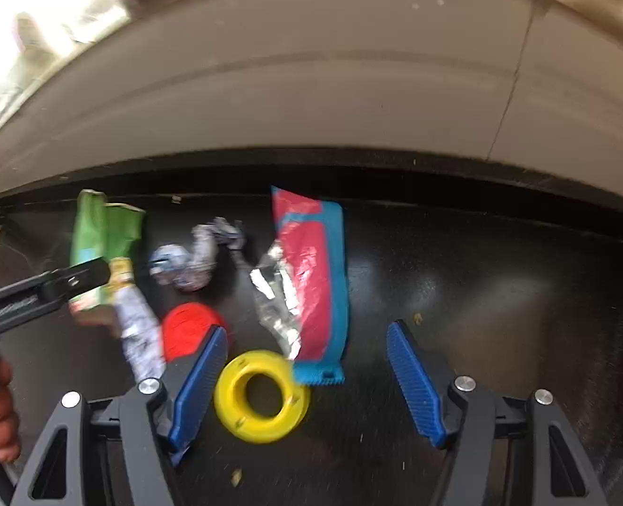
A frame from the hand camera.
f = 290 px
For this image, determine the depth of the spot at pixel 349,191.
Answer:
21.8 cm
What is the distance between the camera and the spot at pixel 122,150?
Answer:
23.5 cm
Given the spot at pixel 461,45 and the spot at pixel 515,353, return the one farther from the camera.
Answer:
The spot at pixel 515,353
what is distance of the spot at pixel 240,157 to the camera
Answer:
21.5 cm
